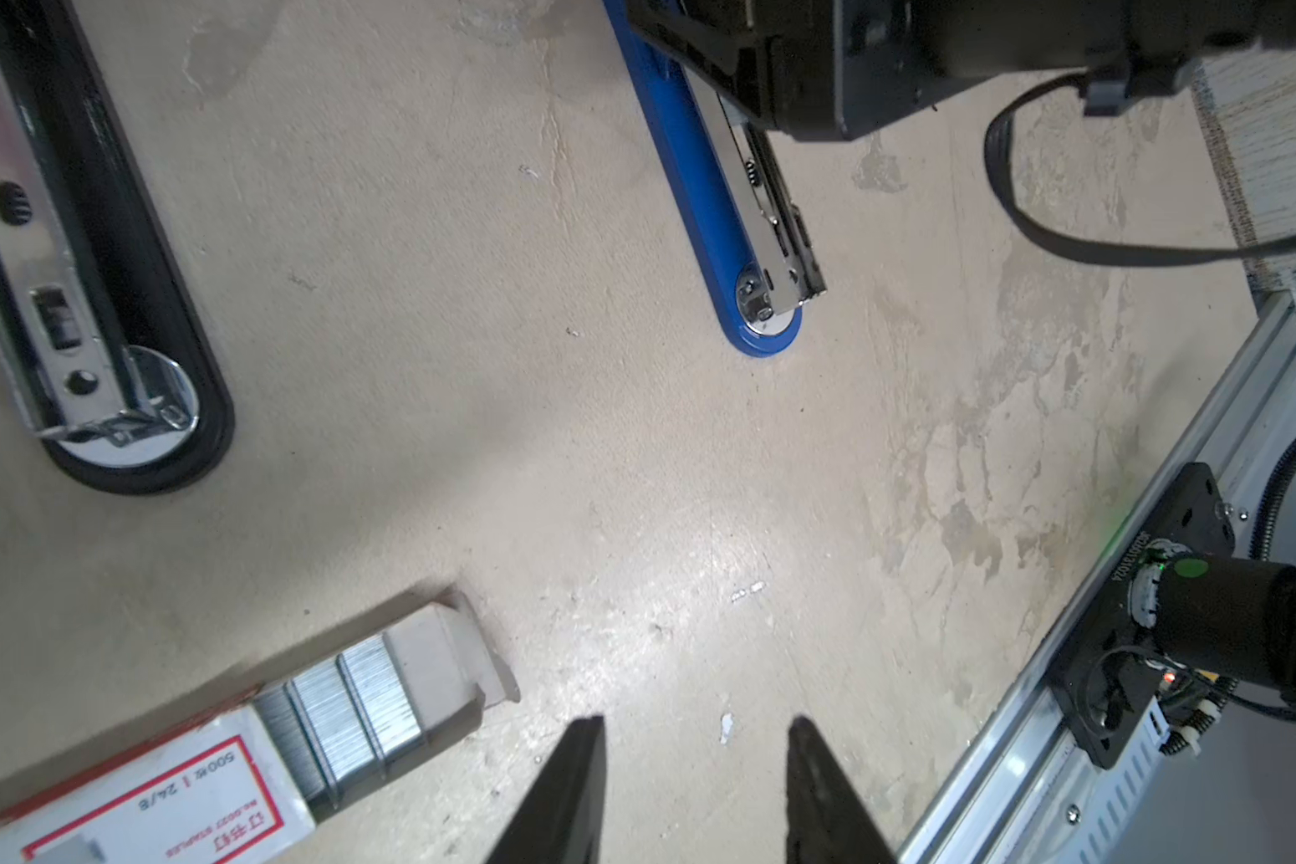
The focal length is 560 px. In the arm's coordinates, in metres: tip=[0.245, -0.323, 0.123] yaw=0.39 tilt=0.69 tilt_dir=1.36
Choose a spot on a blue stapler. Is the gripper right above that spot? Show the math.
Blue stapler: pixel (695, 162)
Where the gripper would land: (549, 616)
Gap right in the image ≈ 0.050 m
Gap up in the image ≈ 0.156 m
Image right, in the arm's axes = (cos(yaw), sin(yaw)) = (cos(0.39), sin(0.39)) = (0.925, 0.380)
Image up, in the arm's axes = (-sin(yaw), cos(yaw)) = (-0.380, 0.925)
Move = gap right × image right + gap up × image up = 0.050 × (0.925, 0.380) + 0.156 × (-0.380, 0.925) = (-0.013, 0.163) m
Goal = tip + move = (0.245, -0.323) + (-0.013, 0.163) = (0.232, -0.160) m
Distance to move = √((-0.013)² + 0.163²) = 0.164 m
Lined up (within 0.02 m)? 0.164 ≥ 0.02, so no
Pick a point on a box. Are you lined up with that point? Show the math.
Box: pixel (147, 820)
Where the gripper would land: (549, 616)
Gap right in the image ≈ -0.098 m
Gap up in the image ≈ -0.034 m
Image right, in the arm's axes = (cos(yaw), sin(yaw)) = (cos(0.39), sin(0.39)) = (0.925, 0.380)
Image up, in the arm's axes = (-sin(yaw), cos(yaw)) = (-0.380, 0.925)
Move = gap right × image right + gap up × image up = -0.098 × (0.925, 0.380) + (-0.034) × (-0.380, 0.925) = (-0.078, -0.069) m
Goal = tip + move = (0.245, -0.323) + (-0.078, -0.069) = (0.167, -0.392) m
Distance to move = √((-0.078)² + (-0.069)²) = 0.104 m
Lined up (within 0.02 m)? 0.104 ≥ 0.02, so no
